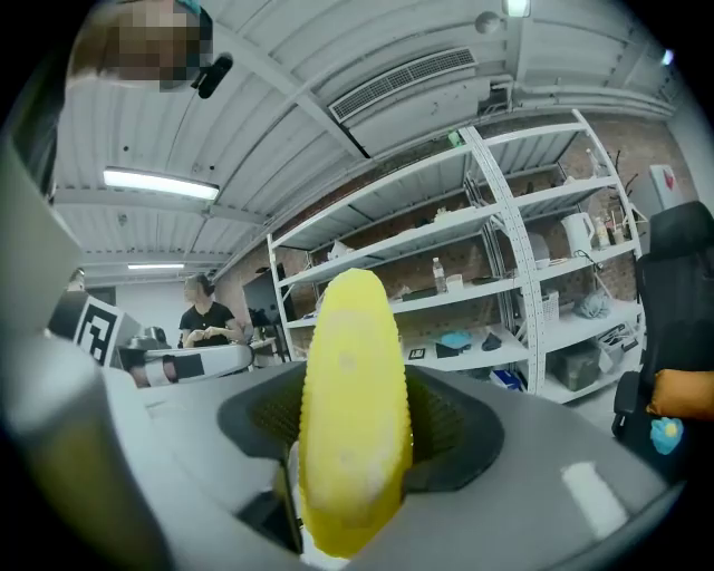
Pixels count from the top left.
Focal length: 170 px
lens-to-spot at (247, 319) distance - 10.8 feet
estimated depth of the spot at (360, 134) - 4.0 feet
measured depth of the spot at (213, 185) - 4.1 feet
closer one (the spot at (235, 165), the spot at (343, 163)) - the spot at (235, 165)
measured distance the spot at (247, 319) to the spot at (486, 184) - 14.8 feet
